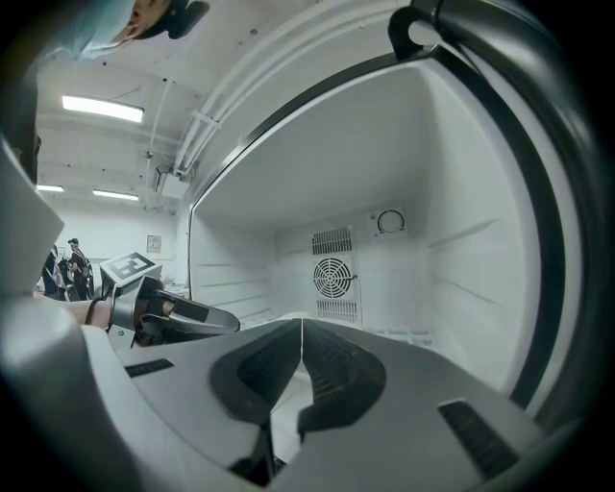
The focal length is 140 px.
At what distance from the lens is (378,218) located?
24.0 cm

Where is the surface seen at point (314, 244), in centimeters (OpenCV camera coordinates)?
(2.4, -0.4, 31.6)

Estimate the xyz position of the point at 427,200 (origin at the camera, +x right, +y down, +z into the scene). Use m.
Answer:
(0.154, -0.057, 0.145)

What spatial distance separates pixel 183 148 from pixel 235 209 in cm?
228.4

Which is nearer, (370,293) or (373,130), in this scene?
(373,130)

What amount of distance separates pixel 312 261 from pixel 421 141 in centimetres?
27.2

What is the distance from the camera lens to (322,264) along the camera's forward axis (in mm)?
297

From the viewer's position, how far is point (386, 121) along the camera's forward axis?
0.286 feet

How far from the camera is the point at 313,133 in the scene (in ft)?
0.353

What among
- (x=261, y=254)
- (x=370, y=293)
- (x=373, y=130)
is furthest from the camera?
(x=261, y=254)

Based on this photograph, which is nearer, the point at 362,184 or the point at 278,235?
the point at 362,184

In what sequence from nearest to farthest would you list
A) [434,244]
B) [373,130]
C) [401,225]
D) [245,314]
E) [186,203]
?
[373,130] → [434,244] → [401,225] → [245,314] → [186,203]

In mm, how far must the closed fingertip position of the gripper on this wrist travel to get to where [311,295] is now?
215

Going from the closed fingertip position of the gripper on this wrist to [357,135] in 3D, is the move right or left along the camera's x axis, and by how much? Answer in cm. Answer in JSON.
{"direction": "right", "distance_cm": 5.5}

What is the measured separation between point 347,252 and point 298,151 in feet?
0.651

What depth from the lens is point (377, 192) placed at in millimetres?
204

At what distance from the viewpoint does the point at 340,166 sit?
0.152 meters

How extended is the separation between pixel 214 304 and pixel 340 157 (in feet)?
1.046

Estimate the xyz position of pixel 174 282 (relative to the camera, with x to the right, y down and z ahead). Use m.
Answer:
(-2.684, 0.744, 2.381)

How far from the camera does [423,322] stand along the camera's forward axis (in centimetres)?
17.7

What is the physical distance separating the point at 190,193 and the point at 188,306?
3.428 m

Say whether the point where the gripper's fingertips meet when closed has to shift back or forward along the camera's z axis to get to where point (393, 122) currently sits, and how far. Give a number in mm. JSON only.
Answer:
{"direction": "back", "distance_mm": 20}

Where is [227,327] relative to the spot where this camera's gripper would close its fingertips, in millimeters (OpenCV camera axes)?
(-80, 40, 36)

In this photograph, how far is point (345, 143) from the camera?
0.118 meters

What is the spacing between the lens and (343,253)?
0.276 m

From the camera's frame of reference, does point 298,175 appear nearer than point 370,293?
Yes

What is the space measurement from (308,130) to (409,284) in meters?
0.255
